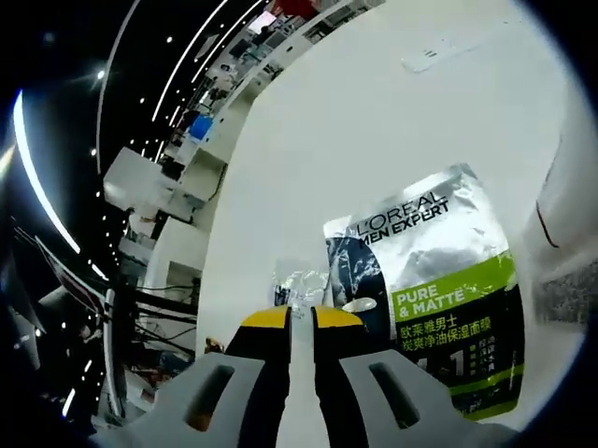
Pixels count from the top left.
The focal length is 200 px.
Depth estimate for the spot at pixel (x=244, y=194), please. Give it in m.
0.332m
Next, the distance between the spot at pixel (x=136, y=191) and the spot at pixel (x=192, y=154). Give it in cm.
186.7cm
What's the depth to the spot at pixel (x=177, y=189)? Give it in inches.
139.5in
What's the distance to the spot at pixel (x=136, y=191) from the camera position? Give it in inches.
122.6in
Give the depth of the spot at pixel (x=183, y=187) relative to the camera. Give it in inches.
123.1in
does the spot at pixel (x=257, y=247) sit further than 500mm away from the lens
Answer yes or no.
no
